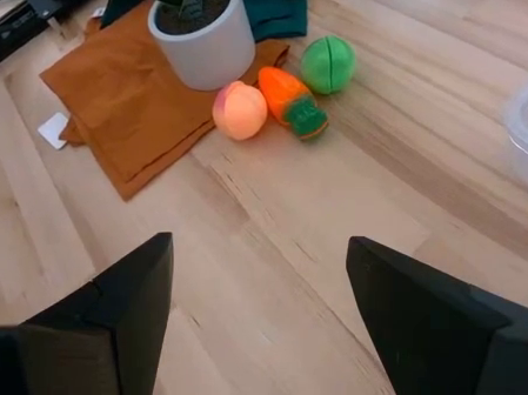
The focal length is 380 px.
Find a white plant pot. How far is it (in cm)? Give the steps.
Location: (212, 53)
Opposite edges: (167, 57), (245, 11)
Apparent span = √((245 − 167)² + (57 − 11)²) = 91 px
True span ≈ 8.9 cm
Distance = focal length × true span ÷ apparent span = 380 × 8.9 ÷ 91 = 37.2 cm
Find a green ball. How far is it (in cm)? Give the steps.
Location: (329, 59)
Opposite edges: (307, 85), (348, 44)
Apparent span = √((348 − 307)² + (85 − 44)²) = 58 px
True span ≈ 4.9 cm
Distance = focal length × true span ÷ apparent span = 380 × 4.9 ÷ 58 = 32.1 cm
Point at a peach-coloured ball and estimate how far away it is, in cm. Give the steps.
Location: (240, 107)
Opposite edges: (220, 91), (259, 130)
Apparent span = √((259 − 220)² + (130 − 91)²) = 55 px
True span ≈ 5.0 cm
Distance = focal length × true span ÷ apparent span = 380 × 5.0 ÷ 55 = 34.5 cm
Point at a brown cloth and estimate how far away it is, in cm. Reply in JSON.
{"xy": [141, 119], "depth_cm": 41.7}
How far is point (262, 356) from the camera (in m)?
0.275
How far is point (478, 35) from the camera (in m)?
0.348
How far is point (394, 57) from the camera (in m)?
0.365
